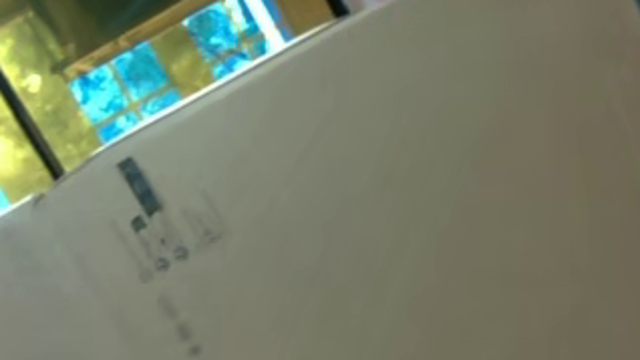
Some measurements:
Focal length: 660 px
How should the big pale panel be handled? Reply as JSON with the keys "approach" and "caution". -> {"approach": "hold it by an edge rather than pressing on its broad face", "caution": "move slowly, since its full extent is out of view"}
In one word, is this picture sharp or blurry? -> Blurry
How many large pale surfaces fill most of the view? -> There is one large pale surface.
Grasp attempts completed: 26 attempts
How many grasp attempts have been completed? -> 26 attempts have been completed.
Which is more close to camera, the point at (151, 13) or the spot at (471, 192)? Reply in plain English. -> Of the point at (151, 13) and the spot at (471, 192), nearest the camera position is the spot at (471, 192).
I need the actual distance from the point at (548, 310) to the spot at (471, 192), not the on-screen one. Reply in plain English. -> Between the point at (548, 310) and the spot at (471, 192), the distance is 17.0 centimeters.
